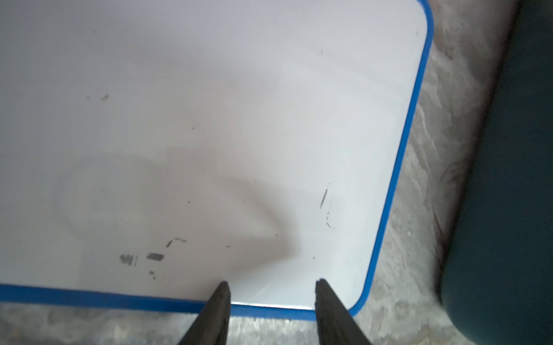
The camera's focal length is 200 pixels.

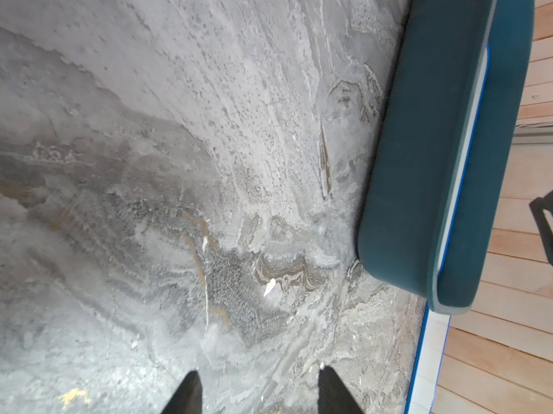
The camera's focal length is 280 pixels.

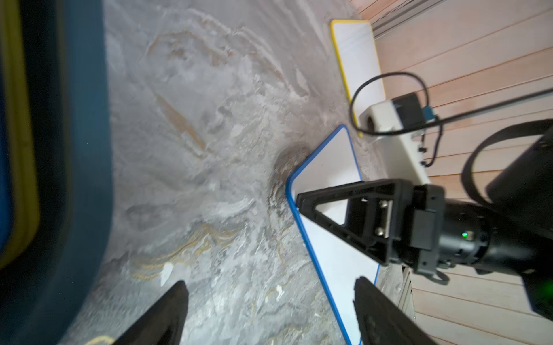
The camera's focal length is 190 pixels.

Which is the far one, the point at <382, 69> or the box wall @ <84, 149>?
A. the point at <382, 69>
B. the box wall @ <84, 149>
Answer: A. the point at <382, 69>
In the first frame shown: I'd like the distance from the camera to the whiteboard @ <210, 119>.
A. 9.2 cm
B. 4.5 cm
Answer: A. 9.2 cm
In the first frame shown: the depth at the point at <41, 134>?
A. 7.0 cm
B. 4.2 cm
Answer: A. 7.0 cm
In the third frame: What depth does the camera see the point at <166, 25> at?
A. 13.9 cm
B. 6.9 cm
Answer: A. 13.9 cm
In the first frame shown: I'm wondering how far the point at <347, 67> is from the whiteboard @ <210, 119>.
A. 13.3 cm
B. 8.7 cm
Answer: B. 8.7 cm
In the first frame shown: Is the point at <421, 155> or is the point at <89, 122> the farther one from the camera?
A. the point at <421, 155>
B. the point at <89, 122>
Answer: A. the point at <421, 155>
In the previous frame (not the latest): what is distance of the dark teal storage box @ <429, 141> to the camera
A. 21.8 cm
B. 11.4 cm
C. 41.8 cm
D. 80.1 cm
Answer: A. 21.8 cm
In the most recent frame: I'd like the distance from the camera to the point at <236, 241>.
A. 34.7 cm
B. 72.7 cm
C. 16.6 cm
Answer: C. 16.6 cm
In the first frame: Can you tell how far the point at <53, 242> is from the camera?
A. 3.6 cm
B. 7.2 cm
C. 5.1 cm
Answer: B. 7.2 cm
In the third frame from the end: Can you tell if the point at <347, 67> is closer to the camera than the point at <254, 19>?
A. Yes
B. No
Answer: B. No
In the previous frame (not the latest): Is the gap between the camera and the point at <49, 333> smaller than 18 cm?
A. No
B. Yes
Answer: B. Yes
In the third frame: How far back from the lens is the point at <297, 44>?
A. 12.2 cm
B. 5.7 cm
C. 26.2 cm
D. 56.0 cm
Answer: C. 26.2 cm
